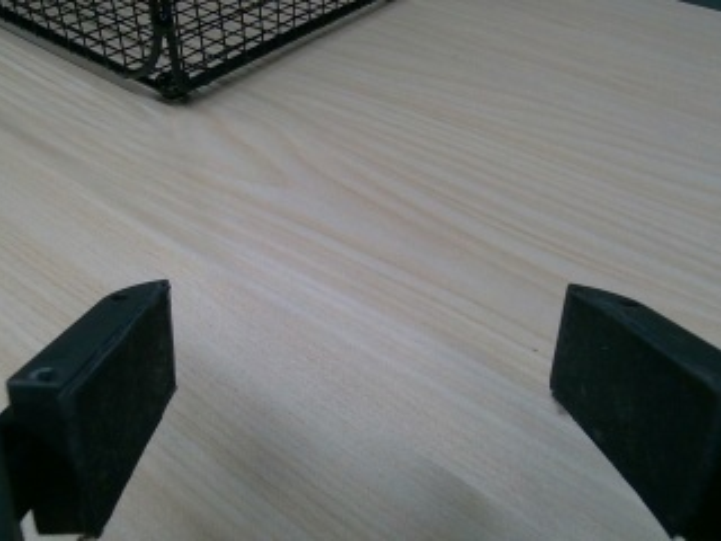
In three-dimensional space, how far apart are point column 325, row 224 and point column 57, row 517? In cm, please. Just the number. 12
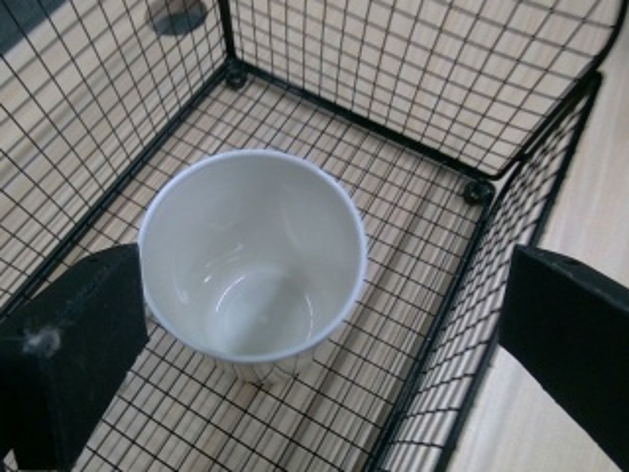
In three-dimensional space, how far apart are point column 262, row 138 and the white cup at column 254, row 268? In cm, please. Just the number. 10
